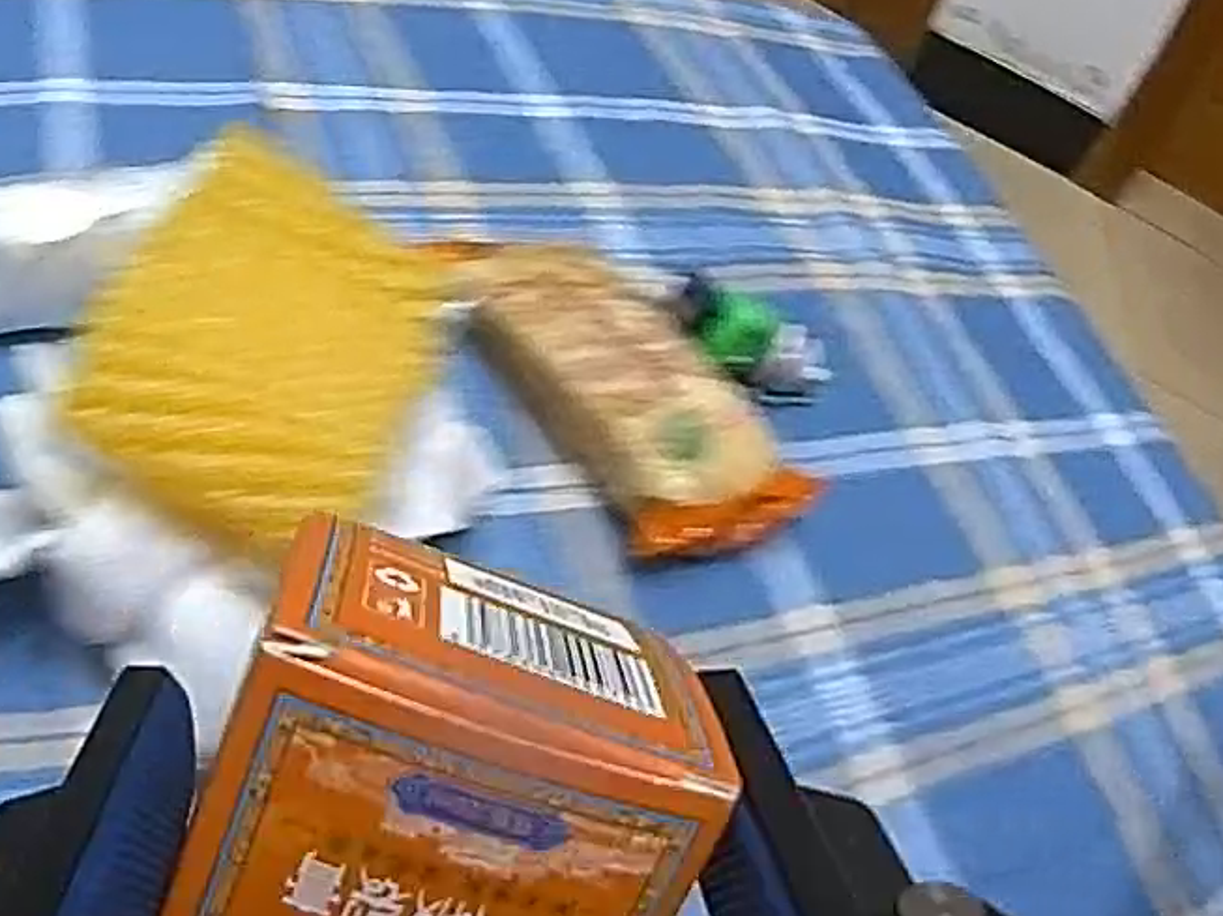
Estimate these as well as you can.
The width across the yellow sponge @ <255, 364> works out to 53 millimeters.
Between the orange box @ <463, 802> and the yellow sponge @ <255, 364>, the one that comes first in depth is the orange box.
